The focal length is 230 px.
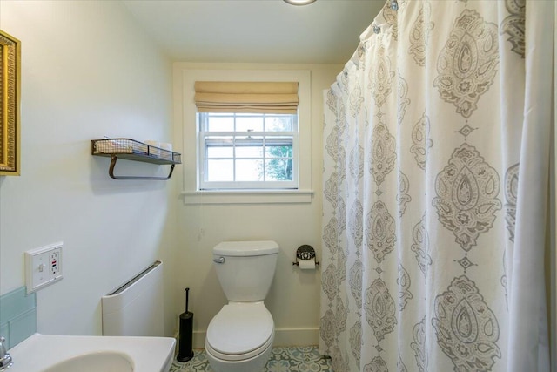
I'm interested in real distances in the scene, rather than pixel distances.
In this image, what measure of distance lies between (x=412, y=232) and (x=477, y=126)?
351 mm

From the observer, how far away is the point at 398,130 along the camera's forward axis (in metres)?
0.78

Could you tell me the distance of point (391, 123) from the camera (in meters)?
0.90

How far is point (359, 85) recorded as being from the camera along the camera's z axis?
3.83ft

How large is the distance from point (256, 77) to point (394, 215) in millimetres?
1508

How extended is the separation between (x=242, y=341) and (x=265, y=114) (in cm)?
157

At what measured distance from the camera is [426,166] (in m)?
0.66

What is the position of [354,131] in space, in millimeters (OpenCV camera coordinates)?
(402, -285, 1237)

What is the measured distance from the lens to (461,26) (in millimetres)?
570

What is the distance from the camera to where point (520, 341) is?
0.43 metres

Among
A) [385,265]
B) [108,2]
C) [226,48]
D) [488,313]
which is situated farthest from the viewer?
[226,48]

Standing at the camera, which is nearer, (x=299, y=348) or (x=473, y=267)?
(x=473, y=267)

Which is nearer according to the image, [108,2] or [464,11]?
[464,11]

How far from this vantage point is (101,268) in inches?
40.7

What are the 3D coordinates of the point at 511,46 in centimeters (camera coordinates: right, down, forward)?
(45, -27, 46)

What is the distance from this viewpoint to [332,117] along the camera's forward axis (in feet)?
5.62

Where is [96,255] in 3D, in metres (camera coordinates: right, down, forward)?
(-0.78, 0.30, 1.01)

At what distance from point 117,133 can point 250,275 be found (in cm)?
117

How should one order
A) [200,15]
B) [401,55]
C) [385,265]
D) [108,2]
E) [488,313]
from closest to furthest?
[488,313]
[401,55]
[385,265]
[108,2]
[200,15]

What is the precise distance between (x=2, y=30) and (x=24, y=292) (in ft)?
2.43

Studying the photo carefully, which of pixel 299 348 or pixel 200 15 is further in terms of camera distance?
pixel 299 348

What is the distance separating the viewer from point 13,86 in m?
0.65

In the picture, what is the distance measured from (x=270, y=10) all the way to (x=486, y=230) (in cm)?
141
